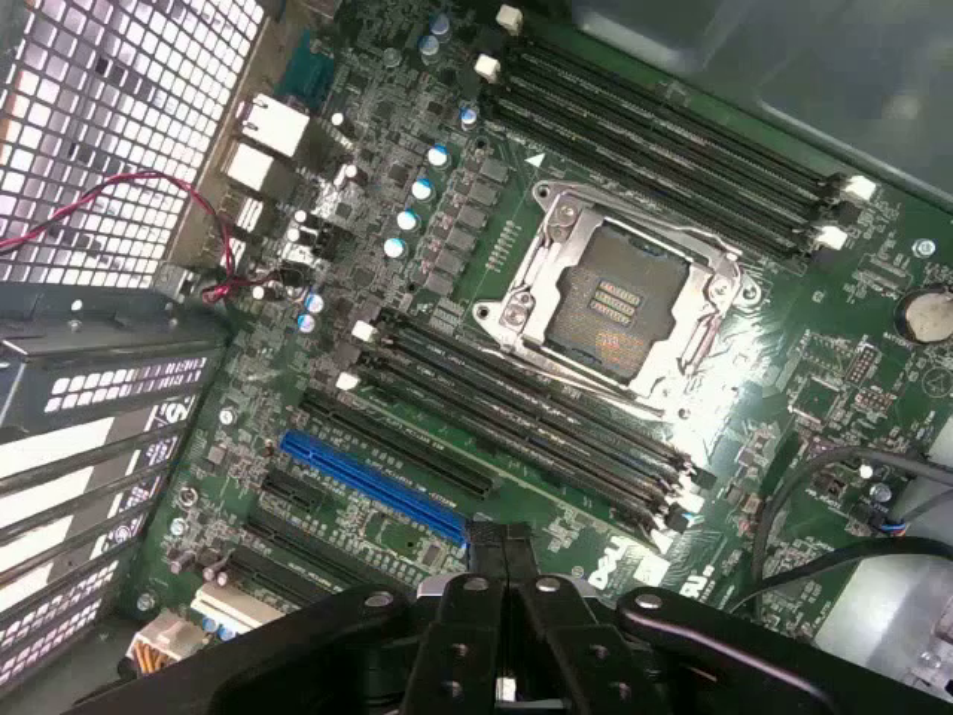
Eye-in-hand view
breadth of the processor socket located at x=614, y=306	10 cm
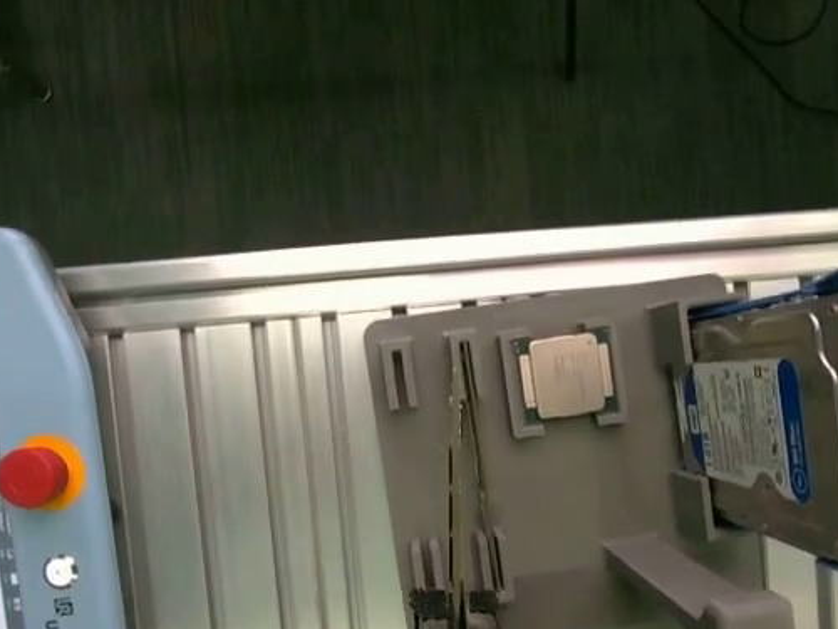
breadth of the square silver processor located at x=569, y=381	5 cm
